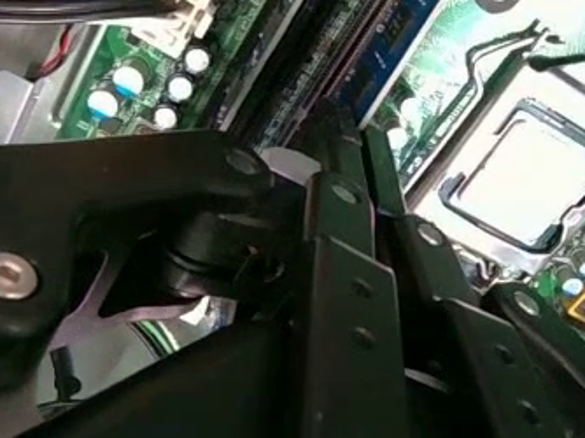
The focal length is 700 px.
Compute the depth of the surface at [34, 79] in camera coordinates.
approximately 191 mm

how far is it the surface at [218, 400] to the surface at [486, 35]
approximately 132 mm

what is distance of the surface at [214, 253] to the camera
approximately 115 mm

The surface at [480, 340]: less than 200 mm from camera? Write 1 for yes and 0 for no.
1

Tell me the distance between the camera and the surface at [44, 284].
approximately 76 mm

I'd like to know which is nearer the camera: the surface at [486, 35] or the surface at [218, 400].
the surface at [218, 400]

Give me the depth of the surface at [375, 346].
approximately 86 mm

